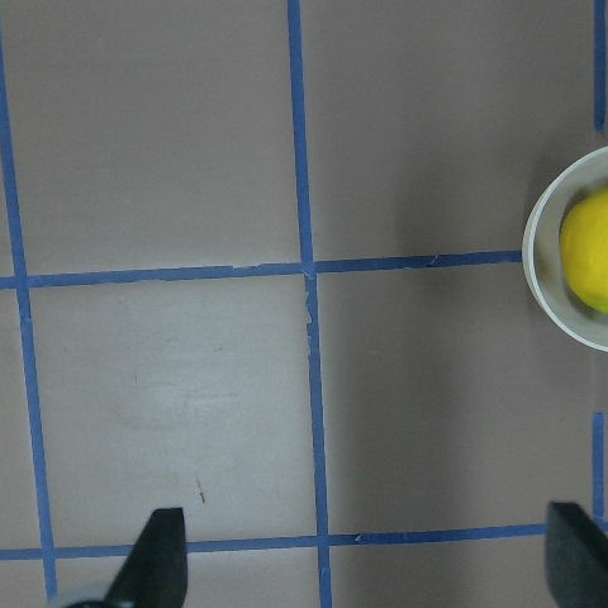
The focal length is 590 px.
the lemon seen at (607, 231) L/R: right
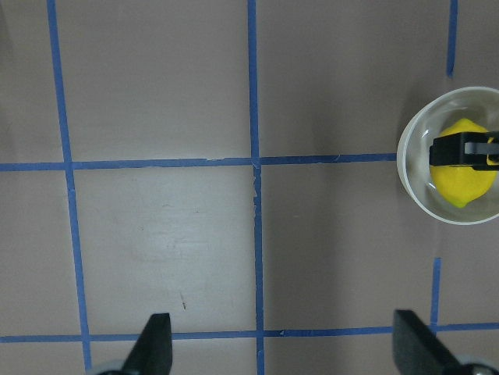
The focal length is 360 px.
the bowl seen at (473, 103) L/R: right
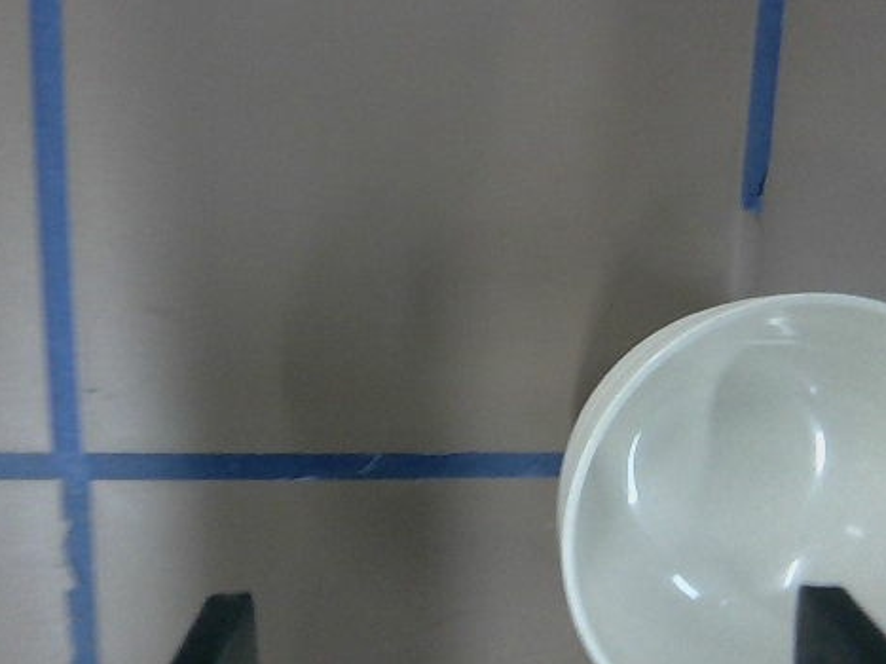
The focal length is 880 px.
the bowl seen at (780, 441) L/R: right
